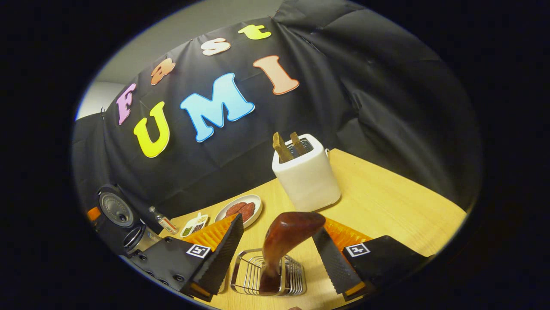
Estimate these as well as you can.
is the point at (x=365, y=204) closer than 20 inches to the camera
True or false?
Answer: true
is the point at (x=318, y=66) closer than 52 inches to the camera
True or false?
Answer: true
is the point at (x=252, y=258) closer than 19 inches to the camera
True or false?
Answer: true
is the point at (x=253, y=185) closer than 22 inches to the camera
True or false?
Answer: false
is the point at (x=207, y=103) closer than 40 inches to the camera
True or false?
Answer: true
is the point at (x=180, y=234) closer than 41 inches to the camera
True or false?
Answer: true
